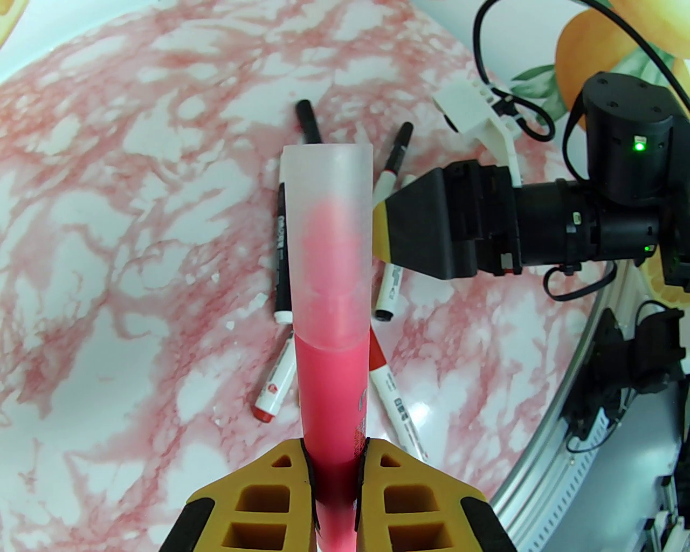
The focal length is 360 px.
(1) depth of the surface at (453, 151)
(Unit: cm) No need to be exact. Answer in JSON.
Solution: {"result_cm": 39}
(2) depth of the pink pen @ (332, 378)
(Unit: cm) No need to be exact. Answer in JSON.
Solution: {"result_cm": 7}
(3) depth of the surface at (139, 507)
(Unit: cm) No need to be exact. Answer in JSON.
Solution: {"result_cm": 19}
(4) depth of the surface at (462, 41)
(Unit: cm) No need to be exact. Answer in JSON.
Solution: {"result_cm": 52}
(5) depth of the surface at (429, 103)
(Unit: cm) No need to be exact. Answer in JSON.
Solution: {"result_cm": 40}
